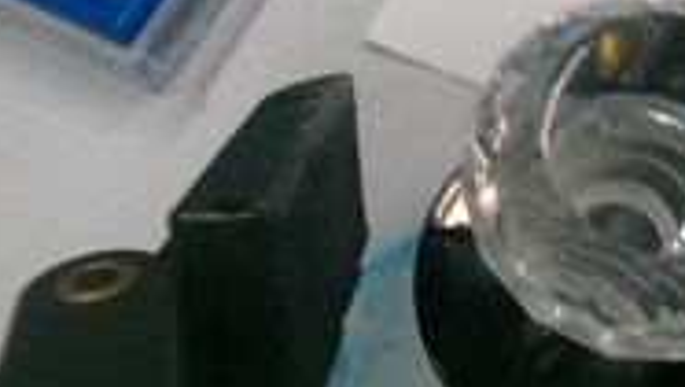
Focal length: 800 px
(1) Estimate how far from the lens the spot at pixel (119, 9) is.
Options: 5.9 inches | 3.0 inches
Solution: 5.9 inches
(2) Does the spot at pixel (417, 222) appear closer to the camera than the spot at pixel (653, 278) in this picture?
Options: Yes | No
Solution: No
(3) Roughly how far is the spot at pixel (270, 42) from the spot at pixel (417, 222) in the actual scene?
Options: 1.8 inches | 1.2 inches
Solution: 1.8 inches
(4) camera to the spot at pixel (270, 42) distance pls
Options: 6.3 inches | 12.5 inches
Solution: 6.3 inches
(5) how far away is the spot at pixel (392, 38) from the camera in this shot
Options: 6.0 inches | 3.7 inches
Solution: 6.0 inches
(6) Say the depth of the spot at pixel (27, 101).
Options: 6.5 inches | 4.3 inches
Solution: 6.5 inches
